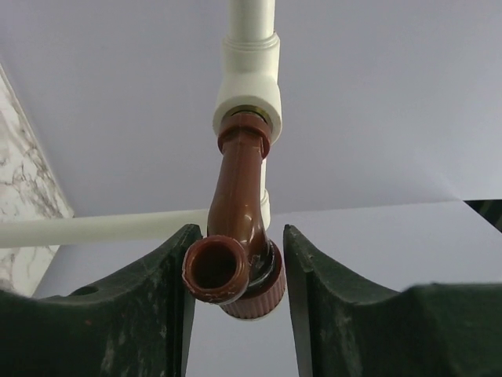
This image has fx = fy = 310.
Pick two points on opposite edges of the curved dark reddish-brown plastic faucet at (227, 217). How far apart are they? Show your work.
Real size: about 8.9 cm
Opposite edges: (219, 133), (238, 317)
Size in pixels = sqrt((238 - 219)^2 + (317 - 133)^2) = 185 px
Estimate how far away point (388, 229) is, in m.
0.697
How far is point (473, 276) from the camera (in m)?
0.596
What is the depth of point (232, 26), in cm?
16.1
